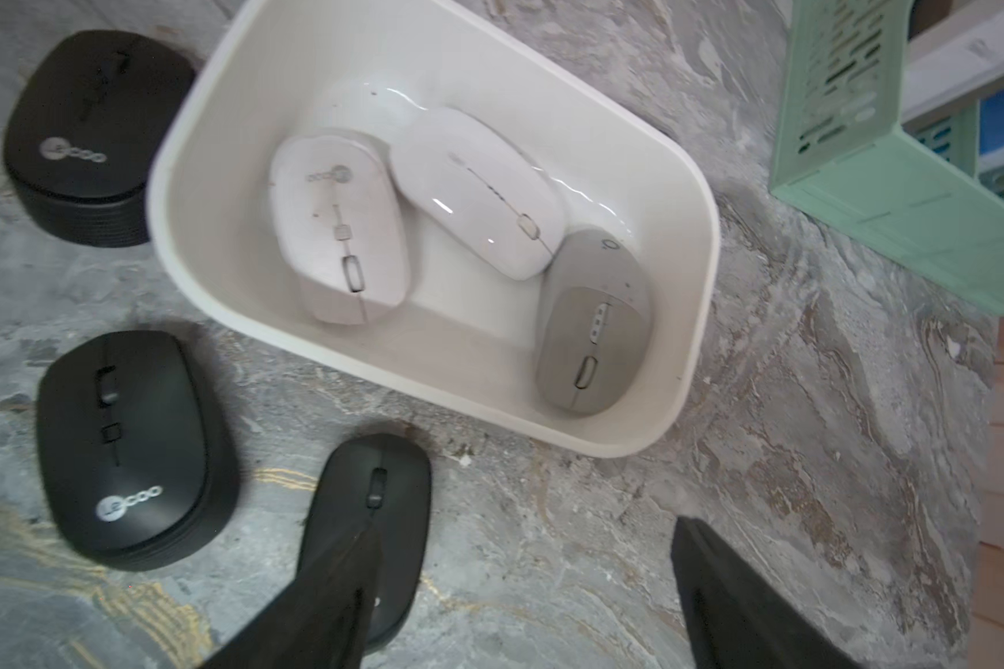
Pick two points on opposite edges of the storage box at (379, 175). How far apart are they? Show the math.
True span: about 25.2 cm
Opposite edges: (185, 104), (711, 296)
Span in the image = sqrt((711 - 185)^2 + (296 - 104)^2) = 560 px
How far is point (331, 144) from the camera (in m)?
0.19
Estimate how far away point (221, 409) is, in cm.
19.6
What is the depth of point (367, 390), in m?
0.22
